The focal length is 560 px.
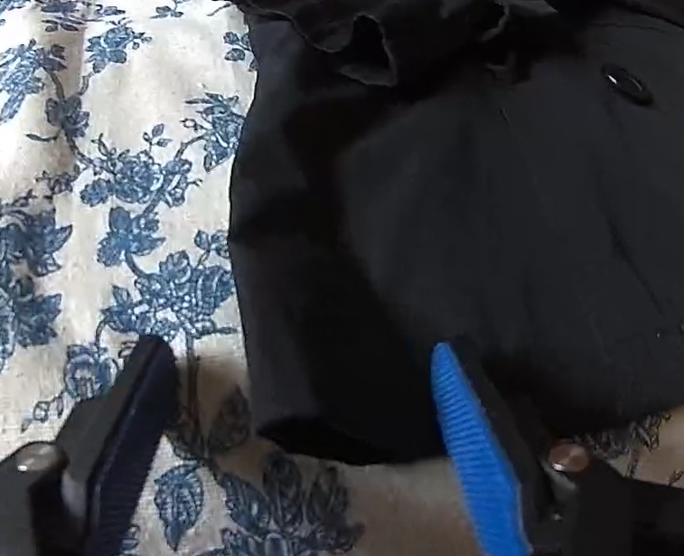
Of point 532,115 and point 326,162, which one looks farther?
point 532,115

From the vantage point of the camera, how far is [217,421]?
120 mm

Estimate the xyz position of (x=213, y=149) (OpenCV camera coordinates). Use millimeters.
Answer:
(-41, -41, 172)

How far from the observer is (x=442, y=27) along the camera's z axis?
18.6 cm

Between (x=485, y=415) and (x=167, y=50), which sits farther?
(x=167, y=50)

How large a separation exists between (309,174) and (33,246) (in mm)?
81

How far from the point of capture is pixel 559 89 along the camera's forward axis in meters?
0.194

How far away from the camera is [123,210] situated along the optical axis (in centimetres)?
15.1

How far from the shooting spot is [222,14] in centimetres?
22.9

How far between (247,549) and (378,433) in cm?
4.0

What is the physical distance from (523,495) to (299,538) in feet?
0.200

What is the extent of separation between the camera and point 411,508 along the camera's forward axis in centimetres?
12.1

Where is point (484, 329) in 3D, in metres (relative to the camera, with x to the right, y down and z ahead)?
(0.036, 0.014, 0.138)

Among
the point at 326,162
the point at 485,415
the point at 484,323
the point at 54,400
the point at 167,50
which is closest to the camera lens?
the point at 485,415

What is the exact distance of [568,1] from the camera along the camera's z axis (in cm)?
23.8

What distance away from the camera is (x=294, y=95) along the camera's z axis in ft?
0.557

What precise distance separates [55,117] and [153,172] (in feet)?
0.167

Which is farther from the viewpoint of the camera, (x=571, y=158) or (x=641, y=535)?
(x=571, y=158)

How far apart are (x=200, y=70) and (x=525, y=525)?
0.194 m

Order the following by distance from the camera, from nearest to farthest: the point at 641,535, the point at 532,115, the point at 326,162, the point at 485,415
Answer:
1. the point at 641,535
2. the point at 485,415
3. the point at 326,162
4. the point at 532,115

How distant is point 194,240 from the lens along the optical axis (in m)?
0.147

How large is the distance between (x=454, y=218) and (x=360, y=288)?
0.040 m

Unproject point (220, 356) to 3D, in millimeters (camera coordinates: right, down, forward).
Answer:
(-28, 19, 127)
